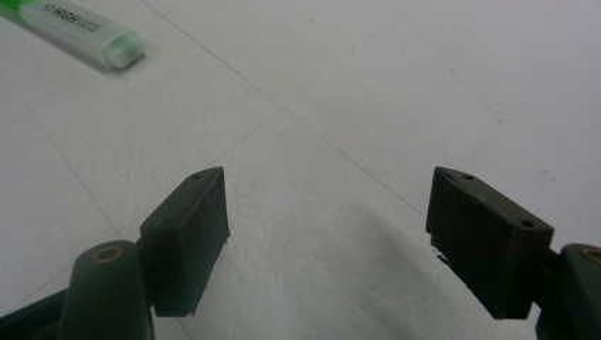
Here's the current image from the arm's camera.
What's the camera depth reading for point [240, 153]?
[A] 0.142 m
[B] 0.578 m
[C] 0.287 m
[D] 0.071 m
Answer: [A]
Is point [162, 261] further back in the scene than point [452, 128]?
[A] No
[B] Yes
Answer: [A]
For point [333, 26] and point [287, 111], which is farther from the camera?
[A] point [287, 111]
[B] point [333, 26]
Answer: [B]
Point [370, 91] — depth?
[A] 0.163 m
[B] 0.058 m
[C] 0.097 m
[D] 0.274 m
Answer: [A]
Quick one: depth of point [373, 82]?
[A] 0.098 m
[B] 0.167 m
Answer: [B]
